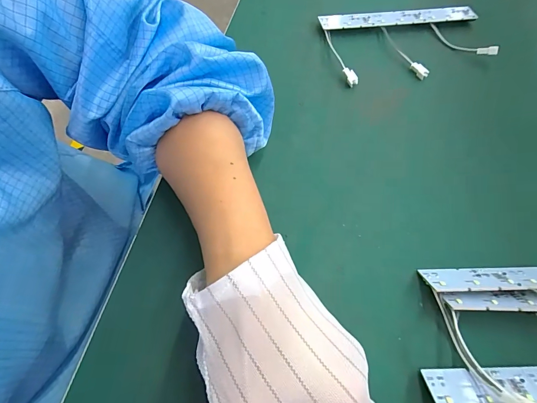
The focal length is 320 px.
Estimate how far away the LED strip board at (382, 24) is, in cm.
36.6
